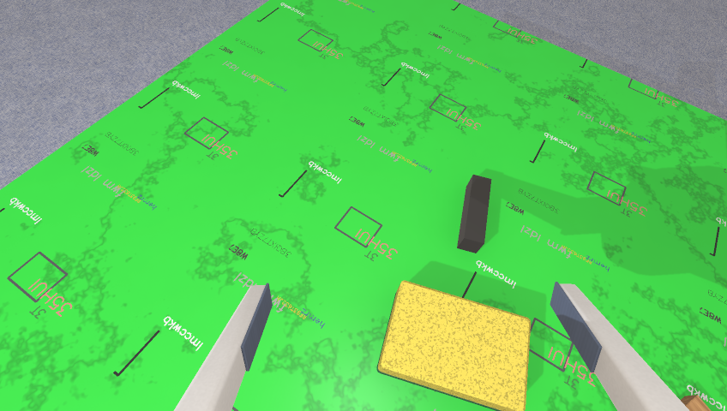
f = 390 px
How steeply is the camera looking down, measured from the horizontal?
60°

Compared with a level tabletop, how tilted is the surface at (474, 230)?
0°

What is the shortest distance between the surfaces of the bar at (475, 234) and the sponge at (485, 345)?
0.049 m

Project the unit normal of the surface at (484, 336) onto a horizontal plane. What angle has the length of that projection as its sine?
0°

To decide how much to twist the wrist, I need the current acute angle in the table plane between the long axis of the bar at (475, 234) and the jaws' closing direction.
76°

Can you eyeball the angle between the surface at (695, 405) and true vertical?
89°

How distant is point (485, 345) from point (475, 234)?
0.084 m

